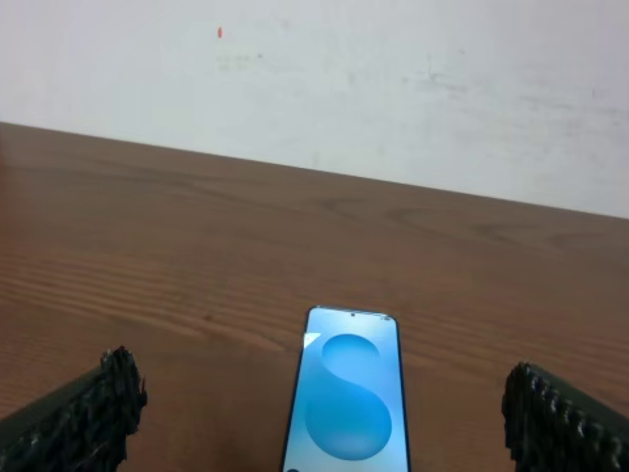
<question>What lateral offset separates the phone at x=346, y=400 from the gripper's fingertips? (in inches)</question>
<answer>Right 0.6 inches</answer>
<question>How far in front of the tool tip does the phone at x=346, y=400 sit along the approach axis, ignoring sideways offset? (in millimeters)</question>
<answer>~134 millimeters</answer>
